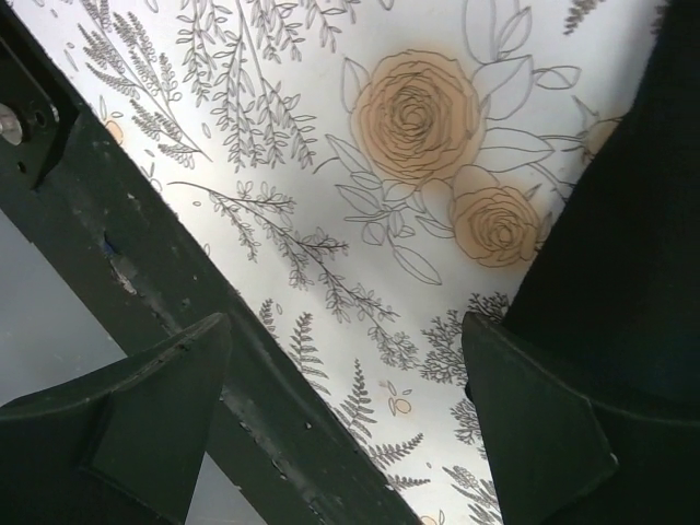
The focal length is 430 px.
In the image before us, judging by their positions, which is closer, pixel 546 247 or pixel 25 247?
pixel 546 247

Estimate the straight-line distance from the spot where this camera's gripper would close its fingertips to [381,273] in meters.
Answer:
0.024

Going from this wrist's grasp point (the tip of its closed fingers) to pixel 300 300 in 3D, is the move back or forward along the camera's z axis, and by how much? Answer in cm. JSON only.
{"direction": "forward", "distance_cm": 3.4}

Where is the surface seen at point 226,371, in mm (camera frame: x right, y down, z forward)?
(-66, 56, 229)

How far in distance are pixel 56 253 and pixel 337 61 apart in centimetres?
22.0

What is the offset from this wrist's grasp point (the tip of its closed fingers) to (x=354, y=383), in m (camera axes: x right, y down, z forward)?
(0.003, 0.032, 0.042)

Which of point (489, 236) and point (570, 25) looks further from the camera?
point (489, 236)

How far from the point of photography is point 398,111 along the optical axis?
13.1 cm

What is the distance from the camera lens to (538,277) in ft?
0.431

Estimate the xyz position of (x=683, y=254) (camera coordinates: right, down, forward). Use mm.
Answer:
(83, -3, 107)

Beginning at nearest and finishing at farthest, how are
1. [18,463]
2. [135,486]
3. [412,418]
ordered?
[18,463], [135,486], [412,418]

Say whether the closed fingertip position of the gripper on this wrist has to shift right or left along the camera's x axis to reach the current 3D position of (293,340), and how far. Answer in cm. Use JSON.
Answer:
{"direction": "left", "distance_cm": 2.4}

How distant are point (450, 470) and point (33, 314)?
1.000ft

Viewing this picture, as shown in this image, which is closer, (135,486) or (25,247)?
(135,486)

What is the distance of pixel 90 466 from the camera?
0.069 m

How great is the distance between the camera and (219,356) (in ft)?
0.445

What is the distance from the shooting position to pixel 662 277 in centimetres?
11.0

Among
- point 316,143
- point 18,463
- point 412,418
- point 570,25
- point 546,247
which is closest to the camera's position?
point 18,463

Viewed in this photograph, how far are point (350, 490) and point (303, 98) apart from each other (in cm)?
19.5

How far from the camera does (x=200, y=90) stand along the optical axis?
0.525ft

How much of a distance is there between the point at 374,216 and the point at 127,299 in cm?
16.8

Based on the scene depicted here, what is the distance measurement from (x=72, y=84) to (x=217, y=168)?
8.3cm

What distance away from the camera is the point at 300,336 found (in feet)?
0.634

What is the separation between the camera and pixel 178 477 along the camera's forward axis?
10.5 centimetres

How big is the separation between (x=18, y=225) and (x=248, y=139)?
0.651ft

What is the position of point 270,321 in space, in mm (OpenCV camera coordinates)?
(-37, 25, 197)

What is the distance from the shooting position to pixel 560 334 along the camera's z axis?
13.1cm
